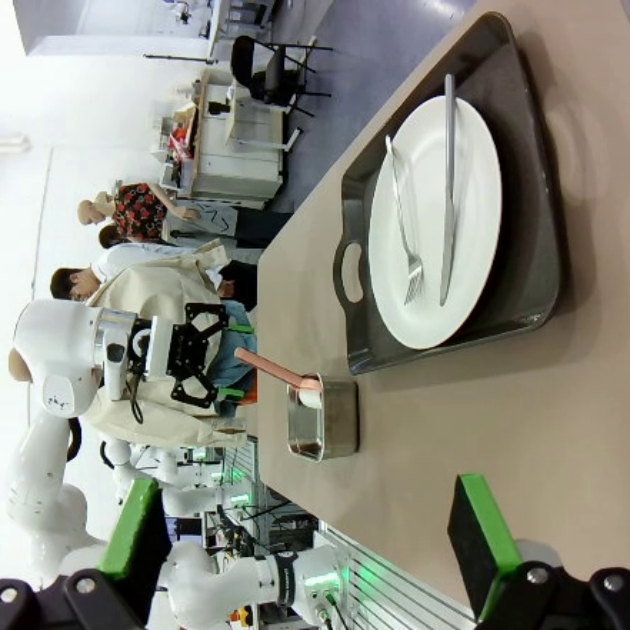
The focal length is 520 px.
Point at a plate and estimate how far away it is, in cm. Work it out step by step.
Position in the image: (423, 322)
Endpoints: (419, 347), (444, 144)
Apparent size = sqrt((444 - 419)^2 + (347 - 144)^2) = 205 px
Actual size: about 20.9 cm
Depth = focal length * actual size / apparent size = 520 * 20.9 / 205 = 53.0 cm
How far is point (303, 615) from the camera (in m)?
1.110
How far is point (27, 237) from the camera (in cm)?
368.1
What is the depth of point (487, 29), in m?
0.392
